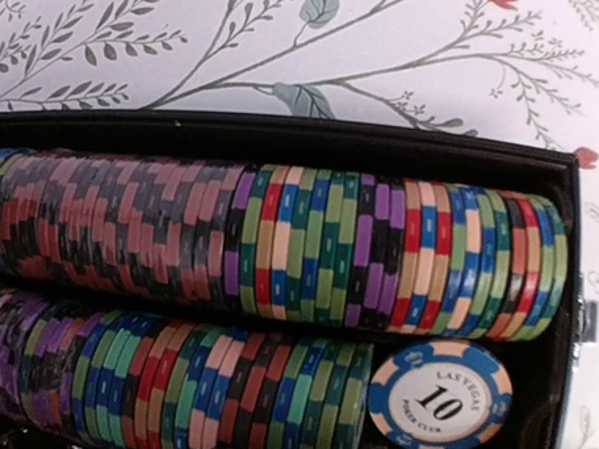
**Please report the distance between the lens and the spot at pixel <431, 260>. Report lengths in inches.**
4 inches.

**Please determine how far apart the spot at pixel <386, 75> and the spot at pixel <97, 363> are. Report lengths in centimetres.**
13 centimetres.

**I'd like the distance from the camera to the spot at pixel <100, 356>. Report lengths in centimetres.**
10 centimetres.

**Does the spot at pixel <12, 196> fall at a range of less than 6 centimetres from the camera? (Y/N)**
N.

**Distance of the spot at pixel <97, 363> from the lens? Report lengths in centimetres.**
9 centimetres.

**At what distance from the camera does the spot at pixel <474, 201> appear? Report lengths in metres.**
0.10 metres.

